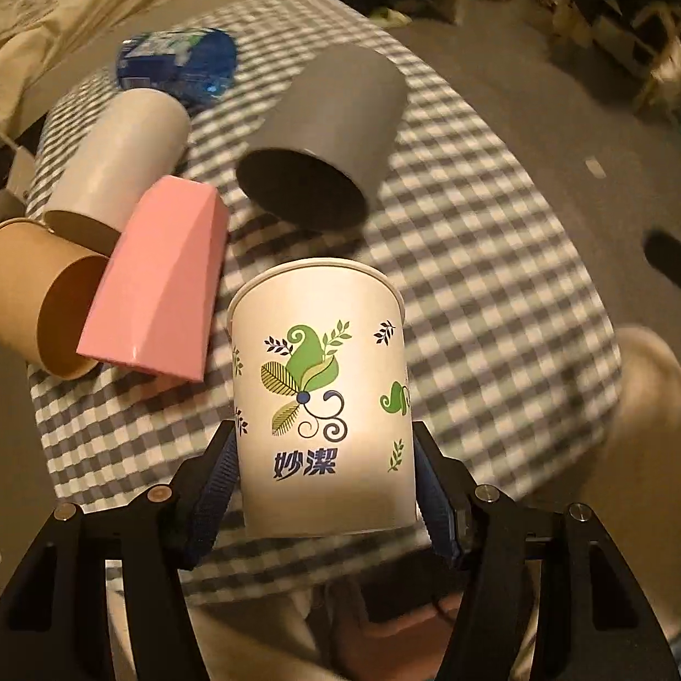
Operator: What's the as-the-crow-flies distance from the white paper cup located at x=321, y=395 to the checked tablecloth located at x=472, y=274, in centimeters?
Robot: 13.0
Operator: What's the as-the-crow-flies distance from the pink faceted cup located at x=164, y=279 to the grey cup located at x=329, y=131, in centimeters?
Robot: 9.4
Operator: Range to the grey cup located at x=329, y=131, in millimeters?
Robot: 123
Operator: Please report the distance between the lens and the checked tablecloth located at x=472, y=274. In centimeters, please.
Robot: 17.2
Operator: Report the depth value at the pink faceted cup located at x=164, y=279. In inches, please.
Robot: 5.2
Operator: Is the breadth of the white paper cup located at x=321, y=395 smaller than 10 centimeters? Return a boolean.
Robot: True
